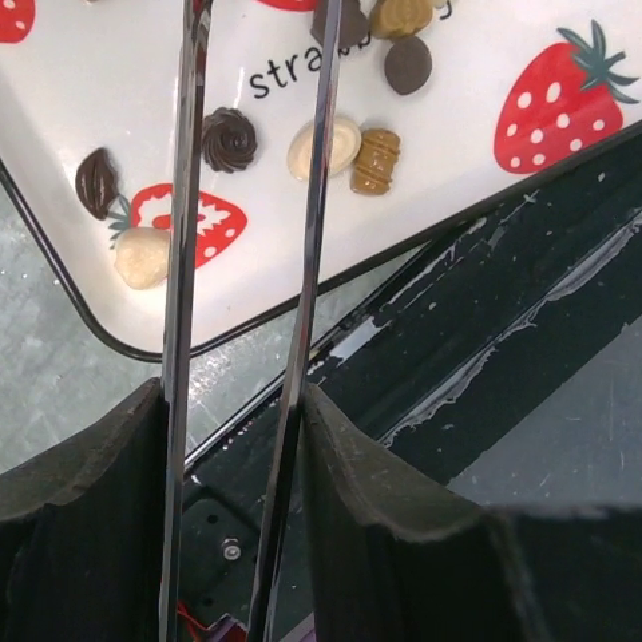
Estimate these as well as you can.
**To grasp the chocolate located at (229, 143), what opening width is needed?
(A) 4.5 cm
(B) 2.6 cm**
B

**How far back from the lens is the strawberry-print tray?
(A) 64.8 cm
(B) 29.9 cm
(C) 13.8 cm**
B

